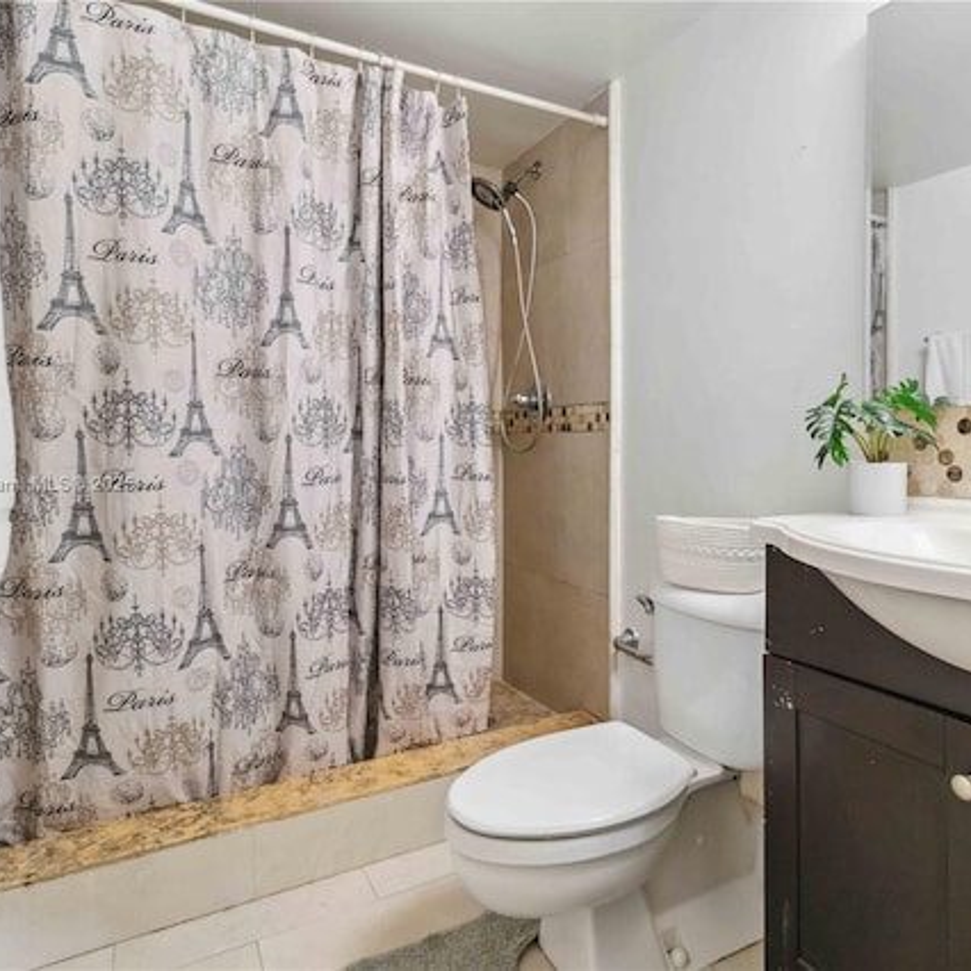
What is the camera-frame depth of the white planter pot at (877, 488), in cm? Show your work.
Opposite edges: (847, 488), (907, 488)
True span parallel to the image plane ≈ 10.5 cm
Span in the image = 907 - 847 = 60 px
Focal length ≈ 680 px
Depth = focal length · true span / span in the image = 680 · 10.5 / 60 = 119.0 cm
